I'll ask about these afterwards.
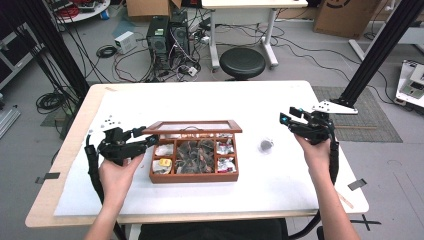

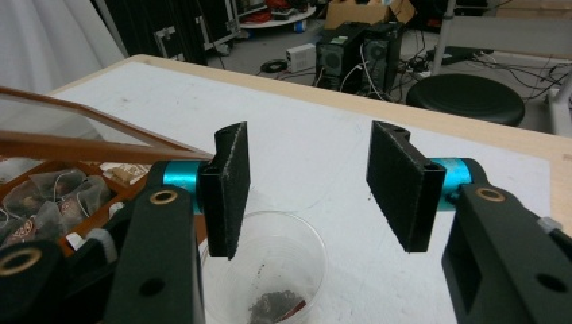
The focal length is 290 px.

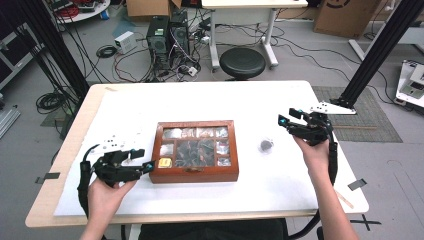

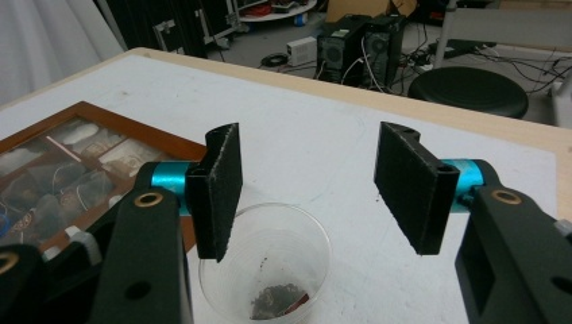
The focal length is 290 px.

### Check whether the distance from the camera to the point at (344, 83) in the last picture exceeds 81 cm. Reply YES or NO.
YES

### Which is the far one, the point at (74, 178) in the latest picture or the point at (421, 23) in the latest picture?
Looks like the point at (421, 23) in the latest picture.

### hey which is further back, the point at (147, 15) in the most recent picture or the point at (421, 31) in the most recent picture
The point at (421, 31) in the most recent picture is farther.

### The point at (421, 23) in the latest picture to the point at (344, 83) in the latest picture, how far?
139.9 cm or so.

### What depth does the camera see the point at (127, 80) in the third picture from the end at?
60.9 cm from the camera.

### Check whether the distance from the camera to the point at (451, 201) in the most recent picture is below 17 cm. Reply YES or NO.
YES

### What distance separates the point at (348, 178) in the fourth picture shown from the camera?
The depth is 31.7 cm.

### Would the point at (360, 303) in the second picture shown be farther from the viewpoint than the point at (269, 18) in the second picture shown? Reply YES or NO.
NO

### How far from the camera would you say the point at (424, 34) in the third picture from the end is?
Roughly 250.3 cm from the viewpoint.

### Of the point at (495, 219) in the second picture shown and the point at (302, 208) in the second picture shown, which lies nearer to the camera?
The point at (495, 219) in the second picture shown is nearer.

